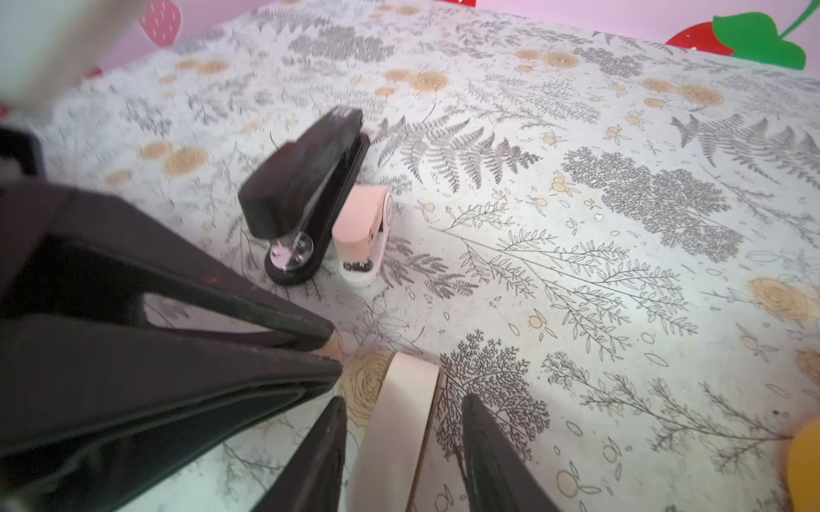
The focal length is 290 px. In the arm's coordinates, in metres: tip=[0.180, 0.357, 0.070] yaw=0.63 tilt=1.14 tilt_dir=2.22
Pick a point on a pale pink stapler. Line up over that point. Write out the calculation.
Pale pink stapler: at (397, 443)
Where the gripper would land: (404, 425)
Offset right in the picture ≈ -0.003 m
Offset up in the picture ≈ -0.005 m
Picture right, in the arm's axes = (cos(yaw), sin(yaw)) = (cos(0.63), sin(0.63)) = (0.808, 0.589)
Picture up, in the arm's axes = (-sin(yaw), cos(yaw)) = (-0.589, 0.808)
Move = offset right × picture right + offset up × picture up = -0.003 × (0.808, 0.589) + (-0.005) × (-0.589, 0.808) = (0.001, -0.006) m
Goal = tip + move = (0.180, 0.357) + (0.001, -0.006) = (0.181, 0.351) m
Length of the move = √(0.001² + (-0.006)²) = 0.006 m
Lined up before the move (within 0.02 m)? 0.006 < 0.02, so yes
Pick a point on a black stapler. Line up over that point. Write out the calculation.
Black stapler: at (306, 186)
Where the gripper would land: (404, 425)
Offset right in the picture ≈ -0.058 m
Offset up in the picture ≈ 0.115 m
Picture right, in the arm's axes = (cos(yaw), sin(yaw)) = (cos(0.63), sin(0.63)) = (0.808, 0.589)
Picture up, in the arm's axes = (-sin(yaw), cos(yaw)) = (-0.589, 0.808)
Move = offset right × picture right + offset up × picture up = -0.058 × (0.808, 0.589) + 0.115 × (-0.589, 0.808) = (-0.115, 0.059) m
Goal = tip + move = (0.180, 0.357) + (-0.115, 0.059) = (0.065, 0.416) m
Length of the move = √((-0.115)² + 0.059²) = 0.129 m
Lined up before the move (within 0.02 m)? 0.129 ≥ 0.02, so no
